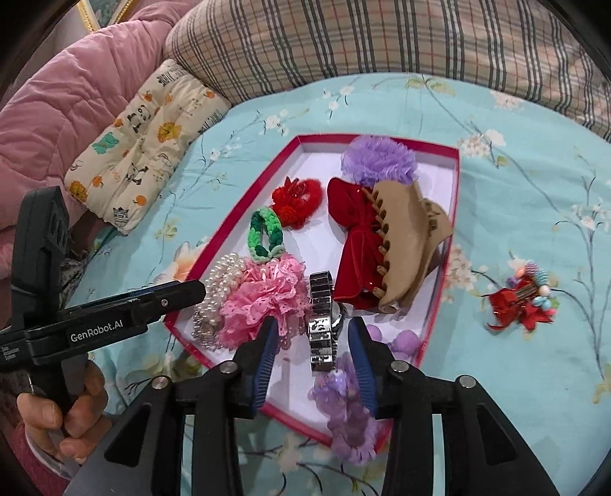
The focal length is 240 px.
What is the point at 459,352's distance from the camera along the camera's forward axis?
133mm

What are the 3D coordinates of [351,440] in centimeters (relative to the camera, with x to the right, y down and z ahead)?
(2.3, 9.9, 10.1)

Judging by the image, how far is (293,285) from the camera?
6.18 inches

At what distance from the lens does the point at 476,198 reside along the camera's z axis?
195 millimetres

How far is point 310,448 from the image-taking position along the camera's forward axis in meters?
0.118

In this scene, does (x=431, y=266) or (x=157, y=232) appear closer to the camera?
(x=431, y=266)

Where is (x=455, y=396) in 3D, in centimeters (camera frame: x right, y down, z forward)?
(5.1, 4.7, 6.1)

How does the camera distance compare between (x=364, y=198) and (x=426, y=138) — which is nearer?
(x=364, y=198)

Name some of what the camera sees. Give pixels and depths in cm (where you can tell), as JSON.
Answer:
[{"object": "green braided hair tie", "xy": [265, 237]}, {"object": "lilac scrunchie", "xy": [378, 160], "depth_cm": 21.1}, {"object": "silver metal watch", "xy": [323, 321], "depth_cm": 15.8}, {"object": "red flower clip", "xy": [298, 202], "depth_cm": 22.8}, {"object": "red beaded hair clip", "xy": [523, 301]}, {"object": "red velvet bow", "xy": [351, 237], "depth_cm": 18.6}]

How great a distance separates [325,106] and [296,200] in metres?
0.219

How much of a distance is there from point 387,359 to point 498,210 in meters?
0.210

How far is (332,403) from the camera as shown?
12.6 cm

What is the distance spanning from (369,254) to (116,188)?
0.531 m

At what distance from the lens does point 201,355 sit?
0.176 m

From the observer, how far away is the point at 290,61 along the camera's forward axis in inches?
13.31

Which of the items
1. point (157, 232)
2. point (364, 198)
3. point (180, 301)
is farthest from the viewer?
point (157, 232)

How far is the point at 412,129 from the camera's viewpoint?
24.9 cm

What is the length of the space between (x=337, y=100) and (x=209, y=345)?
15.09 inches
